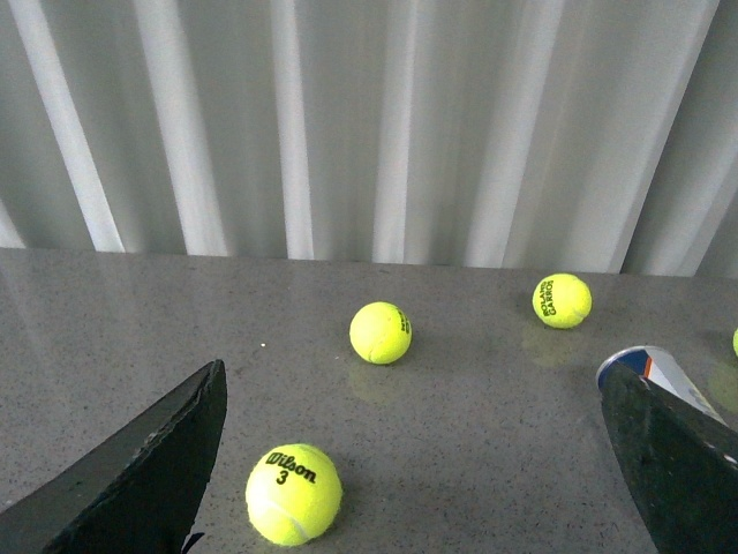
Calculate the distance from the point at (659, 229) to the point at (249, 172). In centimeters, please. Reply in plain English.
roughly 62.3 cm
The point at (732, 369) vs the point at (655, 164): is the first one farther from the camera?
No
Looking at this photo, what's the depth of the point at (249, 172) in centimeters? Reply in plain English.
The point at (249, 172) sits about 67.2 cm away.
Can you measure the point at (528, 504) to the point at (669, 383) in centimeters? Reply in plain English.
15.0 cm
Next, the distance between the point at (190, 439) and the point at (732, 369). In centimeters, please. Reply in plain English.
roughly 65.2 cm
